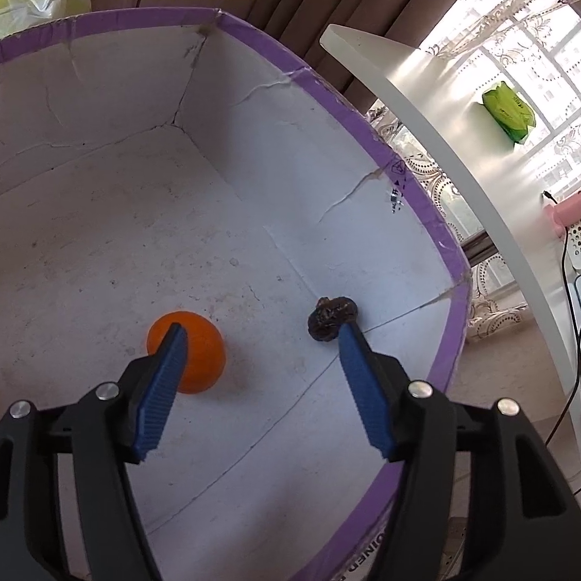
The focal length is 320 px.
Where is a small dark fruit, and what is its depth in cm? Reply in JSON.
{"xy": [331, 317], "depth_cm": 21.0}
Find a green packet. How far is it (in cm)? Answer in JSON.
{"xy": [507, 110], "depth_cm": 48.2}
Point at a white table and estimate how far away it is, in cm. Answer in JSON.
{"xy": [431, 118], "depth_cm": 21.6}
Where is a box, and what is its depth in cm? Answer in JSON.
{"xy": [400, 185], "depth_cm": 17.1}
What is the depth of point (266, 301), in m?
0.22
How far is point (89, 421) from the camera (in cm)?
6.1
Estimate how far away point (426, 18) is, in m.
0.40
